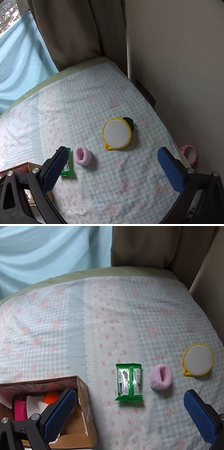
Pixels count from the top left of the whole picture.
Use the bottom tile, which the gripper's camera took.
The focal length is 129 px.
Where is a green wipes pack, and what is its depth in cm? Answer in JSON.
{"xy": [129, 382], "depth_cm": 34.9}
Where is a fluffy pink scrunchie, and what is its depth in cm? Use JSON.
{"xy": [160, 379], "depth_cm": 33.8}
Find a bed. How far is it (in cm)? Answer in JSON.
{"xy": [47, 330], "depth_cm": 41.2}
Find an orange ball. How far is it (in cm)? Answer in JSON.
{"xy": [52, 397], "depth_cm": 27.7}
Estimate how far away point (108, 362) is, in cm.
39.8
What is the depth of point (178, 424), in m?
0.327
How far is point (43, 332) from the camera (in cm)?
40.8
